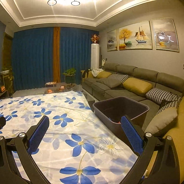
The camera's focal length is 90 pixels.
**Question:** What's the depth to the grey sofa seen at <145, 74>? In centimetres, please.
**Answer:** 157.9 centimetres

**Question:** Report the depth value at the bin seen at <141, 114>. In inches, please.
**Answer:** 12.4 inches

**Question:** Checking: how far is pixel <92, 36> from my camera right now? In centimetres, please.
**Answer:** 309.9 centimetres

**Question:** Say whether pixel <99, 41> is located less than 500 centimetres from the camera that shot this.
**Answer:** yes

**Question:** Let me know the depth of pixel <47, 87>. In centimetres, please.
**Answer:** 166.0 centimetres

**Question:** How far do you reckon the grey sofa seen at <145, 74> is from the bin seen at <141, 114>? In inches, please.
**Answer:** 64.2 inches

